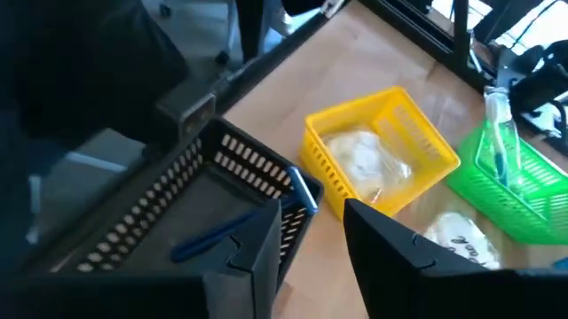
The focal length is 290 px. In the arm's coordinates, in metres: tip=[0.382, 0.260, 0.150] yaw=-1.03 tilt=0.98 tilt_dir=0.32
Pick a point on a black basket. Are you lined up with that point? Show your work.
Black basket: pixel (178, 213)
Spot straight below the gripper: (243, 282)
Gap right in the image ≈ -0.060 m
Gap up in the image ≈ 0.050 m
Image right, in the arm's axes = (cos(yaw), sin(yaw)) = (cos(-1.03), sin(-1.03)) = (0.515, -0.857)
Image up, in the arm's axes = (-sin(yaw), cos(yaw)) = (0.857, 0.515)
Move = gap right × image right + gap up × image up = -0.060 × (0.515, -0.857) + 0.050 × (0.857, 0.515) = (0.012, 0.077) m
Target = tip + move = (0.382, 0.260) + (0.012, 0.077) = (0.394, 0.337) m
Distance to move = √(0.012² + 0.077²) = 0.078 m
Lined up (within 0.02 m)? 0.078 ≥ 0.02, so no
